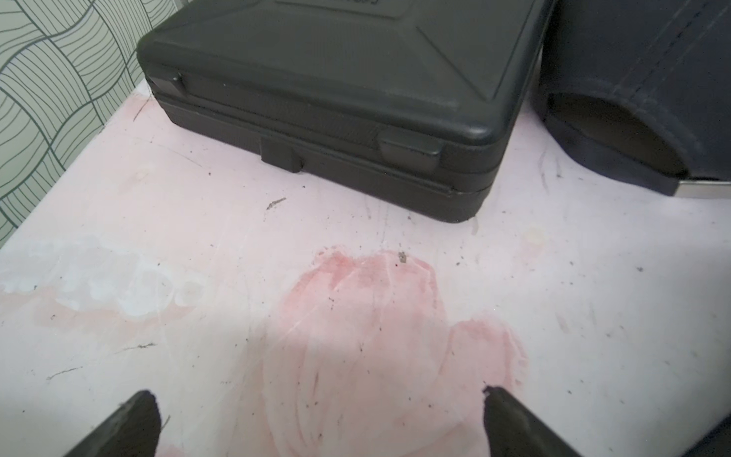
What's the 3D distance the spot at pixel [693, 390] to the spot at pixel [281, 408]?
15.9 cm
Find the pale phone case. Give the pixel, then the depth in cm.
Not in frame
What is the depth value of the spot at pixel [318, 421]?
13.8 cm
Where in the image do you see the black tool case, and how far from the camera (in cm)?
[331, 49], 17.5 cm
